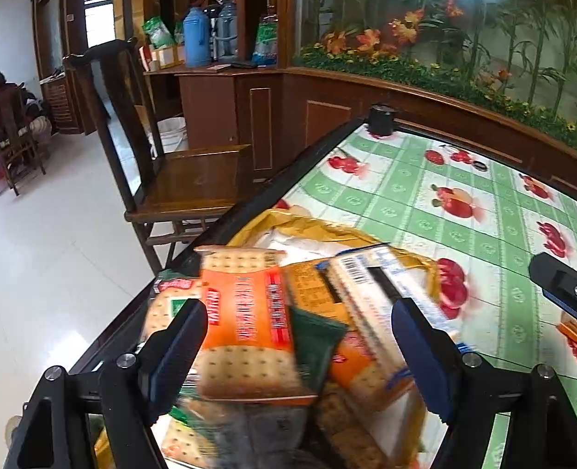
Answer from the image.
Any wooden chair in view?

yes

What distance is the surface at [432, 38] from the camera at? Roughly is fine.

893 millimeters

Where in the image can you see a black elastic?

This image doesn't seem to have a black elastic in it.

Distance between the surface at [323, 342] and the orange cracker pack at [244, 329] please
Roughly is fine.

54 millimeters

